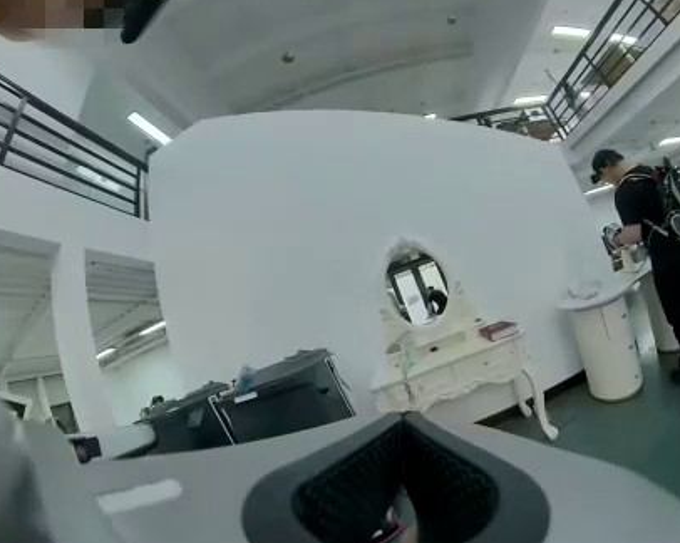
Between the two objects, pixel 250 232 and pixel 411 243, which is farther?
pixel 250 232

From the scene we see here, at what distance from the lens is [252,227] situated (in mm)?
2132

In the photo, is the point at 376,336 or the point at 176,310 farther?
the point at 176,310

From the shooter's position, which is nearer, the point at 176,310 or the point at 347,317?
the point at 347,317

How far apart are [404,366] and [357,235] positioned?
101.5 cm

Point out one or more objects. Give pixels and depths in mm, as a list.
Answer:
- dressing table [459, 364]: 1281 mm

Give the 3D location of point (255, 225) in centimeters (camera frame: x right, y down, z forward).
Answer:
(-69.7, -37.6, 212.7)

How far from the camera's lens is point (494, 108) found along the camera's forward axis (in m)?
4.503

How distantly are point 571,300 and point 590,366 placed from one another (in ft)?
1.635

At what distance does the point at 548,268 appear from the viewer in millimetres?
1572

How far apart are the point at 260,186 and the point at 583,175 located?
4.874m

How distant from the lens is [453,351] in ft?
4.754

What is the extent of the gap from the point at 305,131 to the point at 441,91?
4349mm

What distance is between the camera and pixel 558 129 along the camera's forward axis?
3.173m

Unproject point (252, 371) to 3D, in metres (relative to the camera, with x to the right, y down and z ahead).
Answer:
(-0.420, 0.448, 1.144)

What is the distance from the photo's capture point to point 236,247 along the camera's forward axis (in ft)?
7.015

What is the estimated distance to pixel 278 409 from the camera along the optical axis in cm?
112.3

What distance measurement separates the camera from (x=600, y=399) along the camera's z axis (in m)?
1.042
